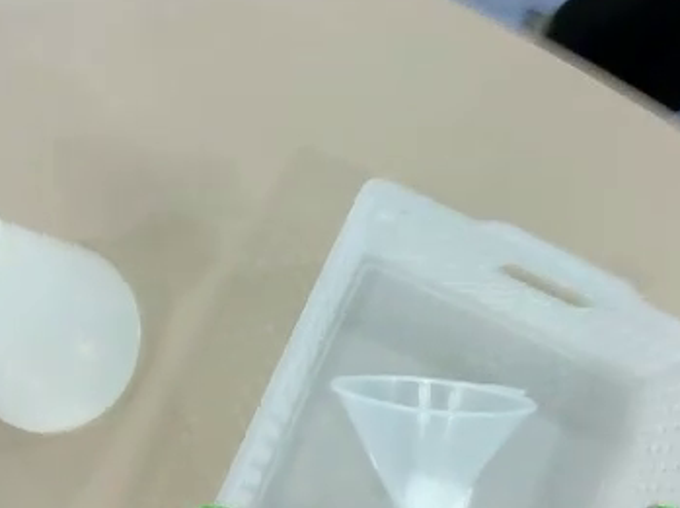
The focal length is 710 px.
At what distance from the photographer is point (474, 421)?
382 millimetres

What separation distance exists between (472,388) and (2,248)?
0.261 m

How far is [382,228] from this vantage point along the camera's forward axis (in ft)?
1.225

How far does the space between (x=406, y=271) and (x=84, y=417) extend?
19.8cm

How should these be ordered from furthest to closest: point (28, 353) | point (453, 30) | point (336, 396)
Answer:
point (453, 30) > point (336, 396) > point (28, 353)

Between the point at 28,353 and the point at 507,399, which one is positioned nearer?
the point at 28,353

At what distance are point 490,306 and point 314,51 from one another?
0.661 feet

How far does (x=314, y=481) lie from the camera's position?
0.366 m

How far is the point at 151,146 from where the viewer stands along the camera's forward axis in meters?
0.421

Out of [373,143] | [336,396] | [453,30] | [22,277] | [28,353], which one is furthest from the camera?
[453,30]

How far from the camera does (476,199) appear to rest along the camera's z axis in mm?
430

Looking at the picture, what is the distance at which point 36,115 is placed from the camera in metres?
0.422

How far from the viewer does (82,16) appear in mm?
448

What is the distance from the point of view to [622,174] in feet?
1.471

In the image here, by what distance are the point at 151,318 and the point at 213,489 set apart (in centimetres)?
10.1

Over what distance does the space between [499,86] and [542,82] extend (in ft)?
0.108

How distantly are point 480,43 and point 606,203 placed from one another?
0.462 feet

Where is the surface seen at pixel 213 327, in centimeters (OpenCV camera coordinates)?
(-7.1, 4.0, 38.9)

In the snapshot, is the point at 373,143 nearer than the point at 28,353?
No

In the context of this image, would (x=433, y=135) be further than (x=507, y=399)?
Yes

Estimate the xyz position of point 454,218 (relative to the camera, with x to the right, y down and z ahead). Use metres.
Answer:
(0.056, -0.018, 0.342)

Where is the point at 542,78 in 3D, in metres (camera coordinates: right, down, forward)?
(0.138, -0.124, 0.467)

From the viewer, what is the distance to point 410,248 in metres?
0.384
